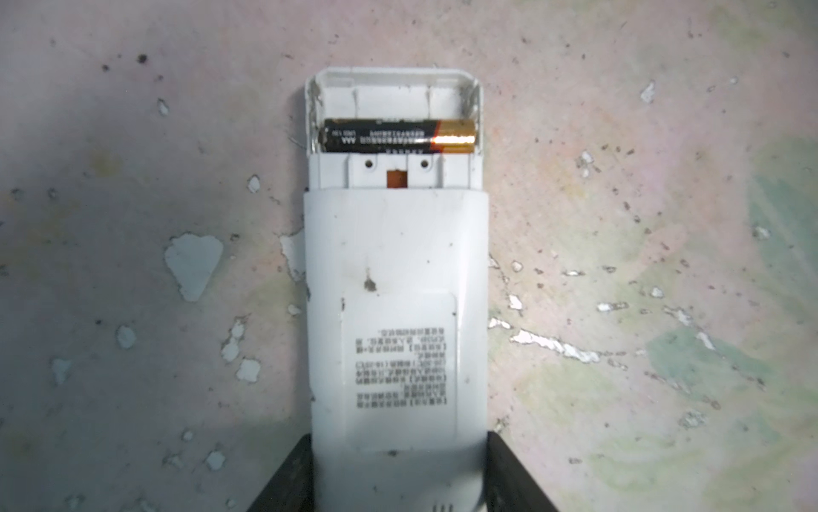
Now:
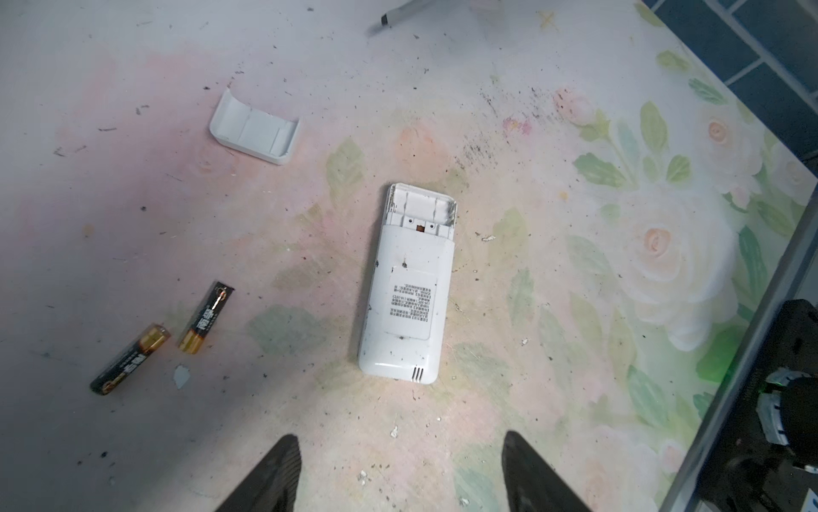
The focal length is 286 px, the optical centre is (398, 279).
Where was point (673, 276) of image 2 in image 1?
out of view
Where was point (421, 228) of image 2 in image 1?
moved
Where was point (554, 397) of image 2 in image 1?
out of view
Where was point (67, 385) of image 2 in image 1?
out of view
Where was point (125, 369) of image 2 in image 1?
out of view
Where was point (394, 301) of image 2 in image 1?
moved
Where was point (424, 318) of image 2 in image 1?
moved
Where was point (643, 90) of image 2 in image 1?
out of view
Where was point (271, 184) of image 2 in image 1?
out of view
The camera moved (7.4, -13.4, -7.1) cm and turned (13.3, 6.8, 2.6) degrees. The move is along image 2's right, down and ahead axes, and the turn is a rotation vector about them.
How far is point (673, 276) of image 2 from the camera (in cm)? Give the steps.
In image 1: out of view, so can't triangulate
Depth by eye ≈ 25.2 cm
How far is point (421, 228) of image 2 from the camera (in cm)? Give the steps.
In image 1: it moved, so can't triangulate
Depth by eye ≈ 20.6 cm
